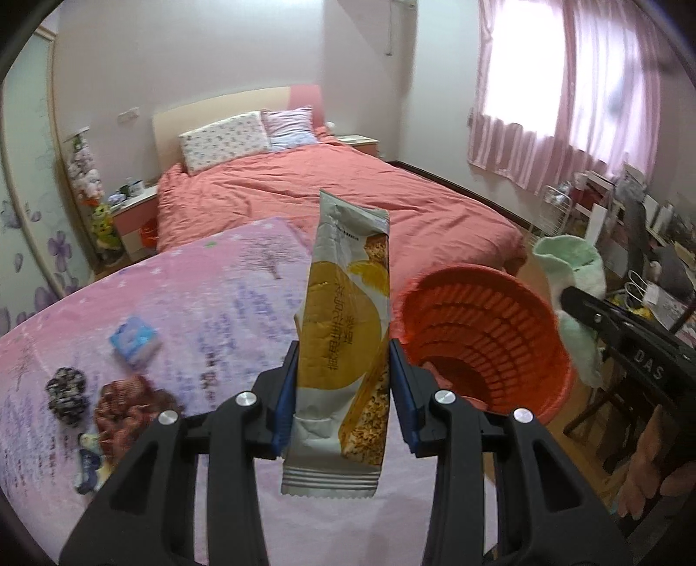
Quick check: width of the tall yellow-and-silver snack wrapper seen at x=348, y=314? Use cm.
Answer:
I'd say 3.6 centimeters.
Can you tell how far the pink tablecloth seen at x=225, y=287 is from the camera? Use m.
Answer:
0.349 meters.
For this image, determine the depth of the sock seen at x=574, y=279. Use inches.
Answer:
5.5 inches from the camera.
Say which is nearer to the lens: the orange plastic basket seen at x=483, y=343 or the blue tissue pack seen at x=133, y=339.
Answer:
That's the blue tissue pack.
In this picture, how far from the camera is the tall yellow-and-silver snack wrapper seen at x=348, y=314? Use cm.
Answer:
10.7 centimeters.
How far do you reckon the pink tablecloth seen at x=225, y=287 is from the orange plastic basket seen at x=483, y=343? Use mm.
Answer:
It's about 462 millimeters.
